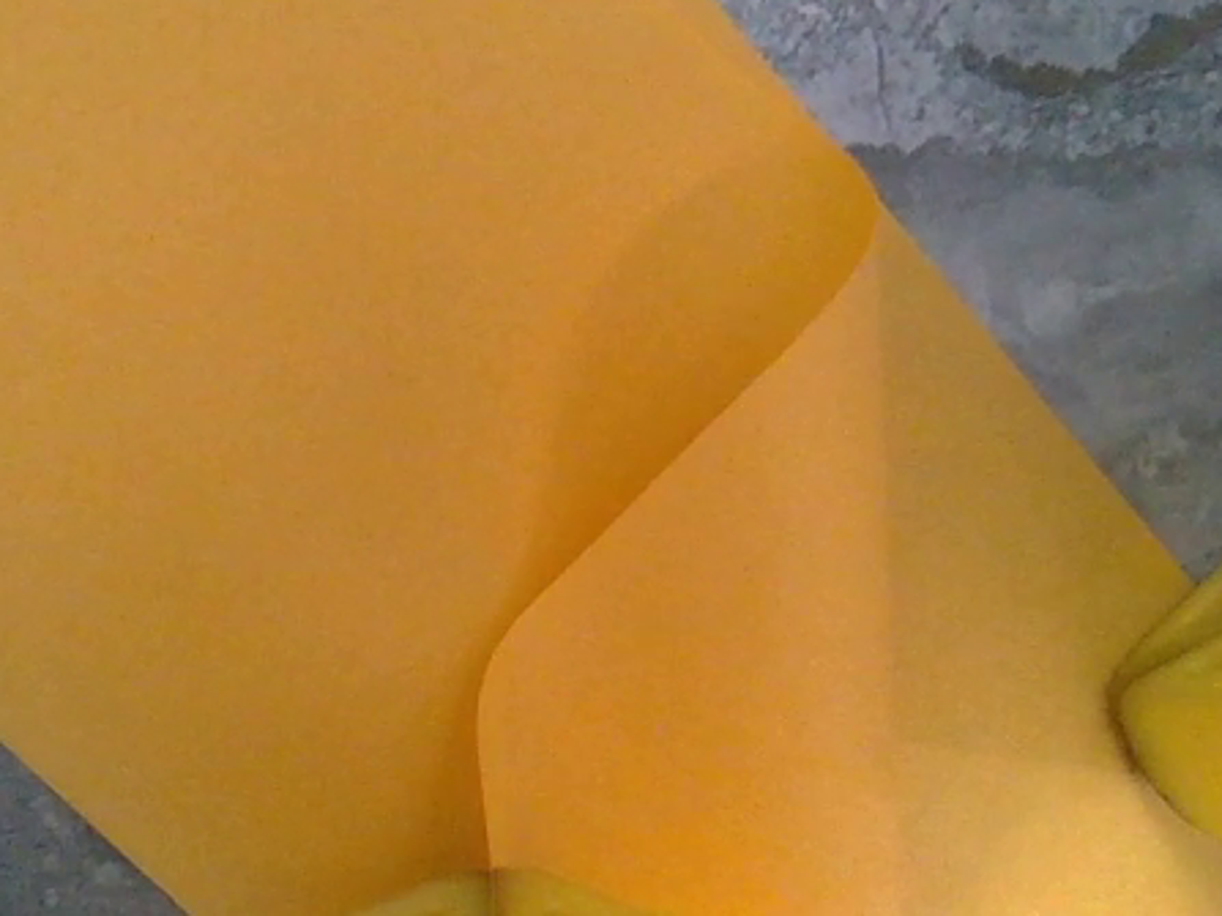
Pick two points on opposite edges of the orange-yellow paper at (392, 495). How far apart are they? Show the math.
Physical span ≈ 9.7 cm
Opposite edges: (92, 819), (777, 82)
Span in pixels = √((777 − 92)² + (819 − 82)²) = 1006 px
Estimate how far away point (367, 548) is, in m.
0.098
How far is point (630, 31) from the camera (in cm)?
10.5
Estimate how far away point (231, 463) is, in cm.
9.5
